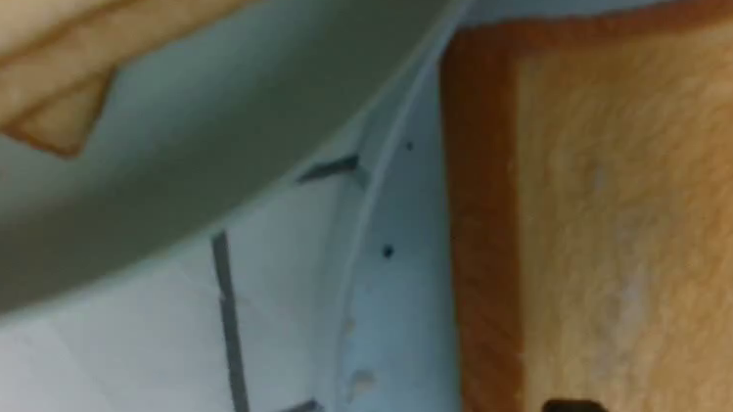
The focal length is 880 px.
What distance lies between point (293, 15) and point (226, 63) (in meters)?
0.01

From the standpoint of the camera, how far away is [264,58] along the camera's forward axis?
115 mm

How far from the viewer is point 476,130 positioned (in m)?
0.13

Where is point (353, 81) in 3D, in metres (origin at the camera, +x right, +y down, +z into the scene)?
(-0.002, -0.016, 0.111)

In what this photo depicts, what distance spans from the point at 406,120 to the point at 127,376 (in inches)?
2.20

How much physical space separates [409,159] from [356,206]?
0.039ft

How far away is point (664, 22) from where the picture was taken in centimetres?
14.0

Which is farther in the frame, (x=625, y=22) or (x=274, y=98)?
(x=625, y=22)

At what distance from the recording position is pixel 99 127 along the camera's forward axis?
0.11 meters

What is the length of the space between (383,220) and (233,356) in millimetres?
32

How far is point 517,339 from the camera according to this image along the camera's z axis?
13.4cm

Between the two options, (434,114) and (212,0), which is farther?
(434,114)

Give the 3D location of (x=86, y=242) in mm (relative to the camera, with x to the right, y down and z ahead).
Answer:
(-32, 4, 101)

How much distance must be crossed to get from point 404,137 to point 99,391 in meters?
0.06

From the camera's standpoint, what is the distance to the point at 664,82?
0.14 meters

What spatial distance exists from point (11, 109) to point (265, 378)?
7.1 centimetres

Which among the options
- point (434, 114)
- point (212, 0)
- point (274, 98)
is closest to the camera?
point (212, 0)

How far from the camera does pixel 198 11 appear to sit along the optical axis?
87 millimetres

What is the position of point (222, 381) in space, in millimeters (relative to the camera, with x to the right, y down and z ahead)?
(-22, 27, 135)

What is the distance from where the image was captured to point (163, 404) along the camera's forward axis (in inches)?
5.15

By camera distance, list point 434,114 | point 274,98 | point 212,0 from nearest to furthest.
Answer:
point 212,0 → point 274,98 → point 434,114

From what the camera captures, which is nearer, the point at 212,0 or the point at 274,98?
the point at 212,0

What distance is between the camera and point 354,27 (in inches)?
4.54
